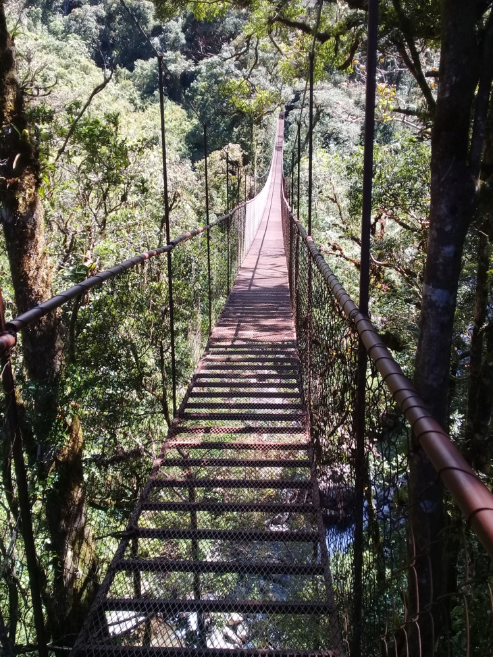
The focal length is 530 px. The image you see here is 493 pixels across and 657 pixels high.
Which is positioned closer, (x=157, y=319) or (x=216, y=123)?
(x=157, y=319)

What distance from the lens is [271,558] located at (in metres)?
1.80

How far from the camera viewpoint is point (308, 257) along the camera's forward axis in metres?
2.67

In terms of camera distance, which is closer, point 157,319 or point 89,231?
point 157,319

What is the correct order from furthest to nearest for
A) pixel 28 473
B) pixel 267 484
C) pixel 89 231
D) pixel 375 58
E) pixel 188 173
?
pixel 188 173, pixel 89 231, pixel 28 473, pixel 267 484, pixel 375 58

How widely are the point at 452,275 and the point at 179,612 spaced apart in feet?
4.26

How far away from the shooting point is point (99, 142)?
17.3 ft

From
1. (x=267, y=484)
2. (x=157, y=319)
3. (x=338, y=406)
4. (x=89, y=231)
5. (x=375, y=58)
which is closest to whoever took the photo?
(x=375, y=58)

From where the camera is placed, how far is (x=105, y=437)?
4.13m

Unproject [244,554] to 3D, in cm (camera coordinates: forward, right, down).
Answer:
(180, -1, 77)

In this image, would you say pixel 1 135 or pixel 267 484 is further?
pixel 1 135

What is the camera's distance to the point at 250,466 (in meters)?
2.30

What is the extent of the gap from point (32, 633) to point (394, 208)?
582 cm

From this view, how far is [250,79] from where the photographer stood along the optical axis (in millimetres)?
16578

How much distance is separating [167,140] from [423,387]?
60.5 feet

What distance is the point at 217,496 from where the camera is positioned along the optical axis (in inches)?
128

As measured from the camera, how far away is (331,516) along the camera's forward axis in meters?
2.20

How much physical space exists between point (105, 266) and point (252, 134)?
11.7 metres

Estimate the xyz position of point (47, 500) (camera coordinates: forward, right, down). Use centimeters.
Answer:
(312, -117, 101)

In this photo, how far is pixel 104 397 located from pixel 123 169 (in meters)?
3.48

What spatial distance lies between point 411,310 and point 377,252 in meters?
1.48

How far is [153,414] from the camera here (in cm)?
465

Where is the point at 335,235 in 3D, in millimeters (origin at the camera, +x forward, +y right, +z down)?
(11242, 1902, -1967)
